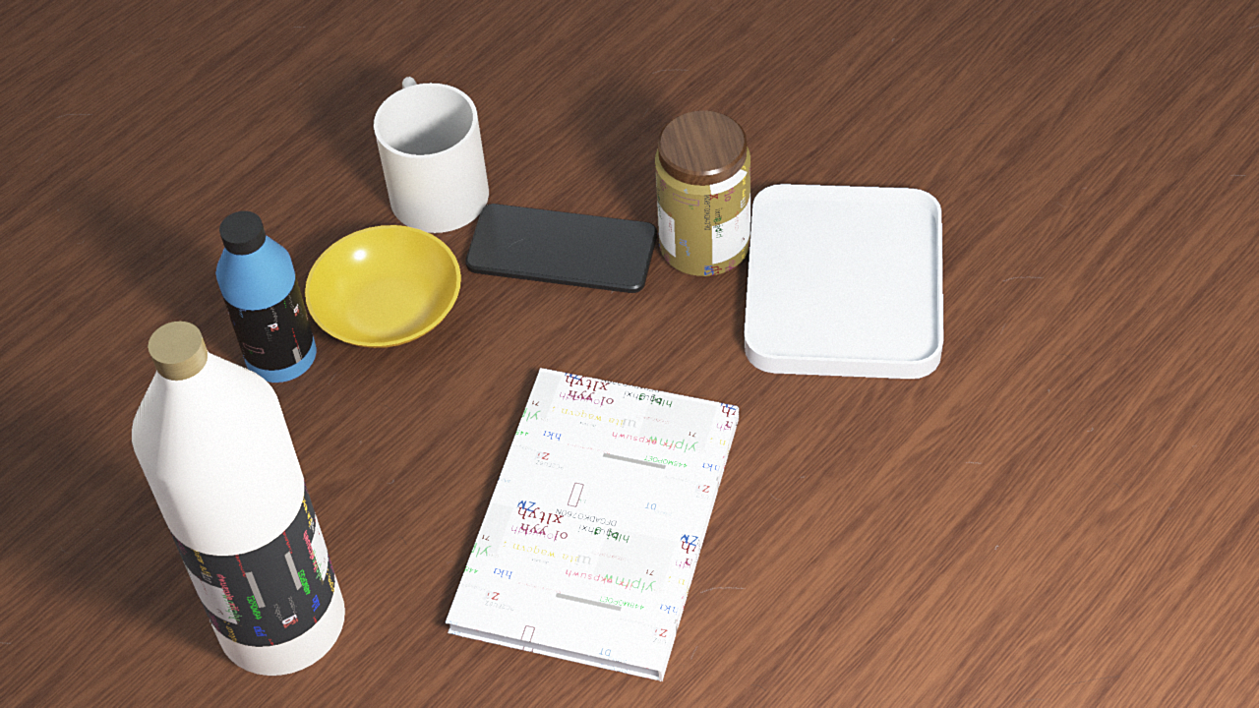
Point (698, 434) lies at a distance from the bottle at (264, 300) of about 0.32 m.
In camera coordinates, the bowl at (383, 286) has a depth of 1.49 m.
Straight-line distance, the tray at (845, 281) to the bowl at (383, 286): 0.36 m.
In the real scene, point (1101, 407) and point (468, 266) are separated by 0.49 m, point to point.
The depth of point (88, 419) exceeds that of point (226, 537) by 0.28 m.
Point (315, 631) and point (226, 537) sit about 0.15 m from each other.
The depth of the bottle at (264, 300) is 1.37 m.
